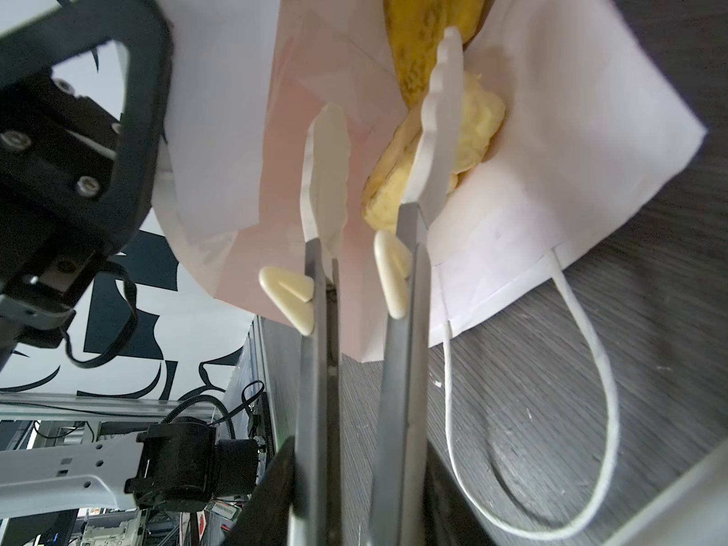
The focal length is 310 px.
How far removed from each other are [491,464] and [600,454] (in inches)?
2.10

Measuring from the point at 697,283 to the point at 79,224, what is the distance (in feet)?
0.77

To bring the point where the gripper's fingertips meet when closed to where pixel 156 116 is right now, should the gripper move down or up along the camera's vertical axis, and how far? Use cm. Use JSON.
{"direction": "up", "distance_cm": 10.1}

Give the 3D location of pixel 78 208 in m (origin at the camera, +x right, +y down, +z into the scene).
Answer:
(-0.108, -0.023, 0.114)

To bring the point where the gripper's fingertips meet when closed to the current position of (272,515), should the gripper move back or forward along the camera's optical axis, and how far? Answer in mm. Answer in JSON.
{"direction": "back", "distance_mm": 30}

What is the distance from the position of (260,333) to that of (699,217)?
0.61 meters

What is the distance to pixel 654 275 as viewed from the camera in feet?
0.41

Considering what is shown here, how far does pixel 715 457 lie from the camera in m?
0.10

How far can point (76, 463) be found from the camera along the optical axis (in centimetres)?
30.8

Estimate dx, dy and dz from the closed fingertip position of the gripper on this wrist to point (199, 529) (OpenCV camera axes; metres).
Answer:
(-0.341, 0.452, 0.533)

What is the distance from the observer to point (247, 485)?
386 millimetres

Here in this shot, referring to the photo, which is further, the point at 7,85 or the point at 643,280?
the point at 643,280

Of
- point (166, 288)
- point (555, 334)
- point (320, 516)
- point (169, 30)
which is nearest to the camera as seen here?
point (320, 516)

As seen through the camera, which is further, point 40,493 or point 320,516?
point 40,493

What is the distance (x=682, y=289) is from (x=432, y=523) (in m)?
0.12

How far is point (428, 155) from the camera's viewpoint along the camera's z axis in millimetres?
106

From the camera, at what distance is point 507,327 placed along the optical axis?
0.17 meters

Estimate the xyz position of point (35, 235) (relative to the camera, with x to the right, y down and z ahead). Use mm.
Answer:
(-125, -14, 113)

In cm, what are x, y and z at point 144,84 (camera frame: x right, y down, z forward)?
(-7.0, -5.6, 9.6)

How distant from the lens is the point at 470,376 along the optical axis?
0.605 ft

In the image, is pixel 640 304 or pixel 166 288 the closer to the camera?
pixel 640 304

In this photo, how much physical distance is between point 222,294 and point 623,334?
186 millimetres

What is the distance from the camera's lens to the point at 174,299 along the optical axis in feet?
1.96

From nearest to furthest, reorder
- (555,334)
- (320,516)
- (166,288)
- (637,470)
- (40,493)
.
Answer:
1. (320,516)
2. (637,470)
3. (555,334)
4. (40,493)
5. (166,288)

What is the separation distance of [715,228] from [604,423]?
79 millimetres

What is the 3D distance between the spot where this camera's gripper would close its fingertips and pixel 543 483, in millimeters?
105

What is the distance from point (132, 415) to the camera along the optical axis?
643mm
